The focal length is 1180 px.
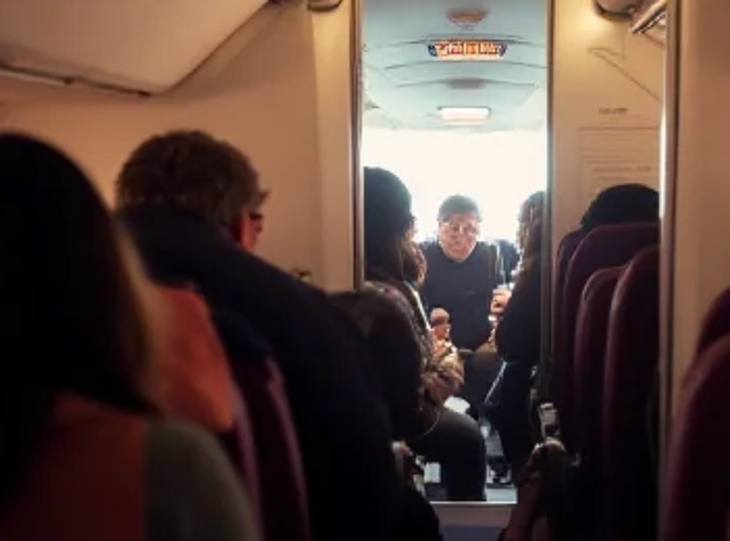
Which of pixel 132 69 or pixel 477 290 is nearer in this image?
pixel 132 69

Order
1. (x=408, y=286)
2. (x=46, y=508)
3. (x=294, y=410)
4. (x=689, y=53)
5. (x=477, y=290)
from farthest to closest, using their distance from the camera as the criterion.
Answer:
(x=477, y=290), (x=408, y=286), (x=689, y=53), (x=294, y=410), (x=46, y=508)

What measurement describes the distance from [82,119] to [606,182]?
2988mm

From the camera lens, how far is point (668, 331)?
145 inches

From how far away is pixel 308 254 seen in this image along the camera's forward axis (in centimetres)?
626

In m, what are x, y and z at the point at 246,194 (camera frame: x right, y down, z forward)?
(-0.29, -0.19, 2.99)

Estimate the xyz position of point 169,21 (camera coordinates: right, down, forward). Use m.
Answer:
(-0.80, -1.03, 4.93)

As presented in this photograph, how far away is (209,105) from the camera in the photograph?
6.15 meters

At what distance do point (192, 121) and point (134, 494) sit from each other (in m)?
4.84

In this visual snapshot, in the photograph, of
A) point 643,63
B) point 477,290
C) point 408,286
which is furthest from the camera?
point 477,290

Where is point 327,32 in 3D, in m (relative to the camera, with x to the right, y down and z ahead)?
(-0.19, -1.27, 6.30)

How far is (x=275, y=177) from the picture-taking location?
616 centimetres

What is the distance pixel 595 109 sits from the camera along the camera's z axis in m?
6.93

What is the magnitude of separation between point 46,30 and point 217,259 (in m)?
1.56

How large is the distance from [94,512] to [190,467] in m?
0.13

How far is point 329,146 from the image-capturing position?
6.19 meters

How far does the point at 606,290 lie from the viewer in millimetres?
4374

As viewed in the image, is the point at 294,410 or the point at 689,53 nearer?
the point at 294,410

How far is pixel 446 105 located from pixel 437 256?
3738 mm

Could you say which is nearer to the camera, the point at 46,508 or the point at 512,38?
the point at 46,508

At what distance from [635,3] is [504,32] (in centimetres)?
274

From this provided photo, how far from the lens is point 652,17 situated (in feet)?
20.8

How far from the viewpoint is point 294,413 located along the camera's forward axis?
2868 millimetres
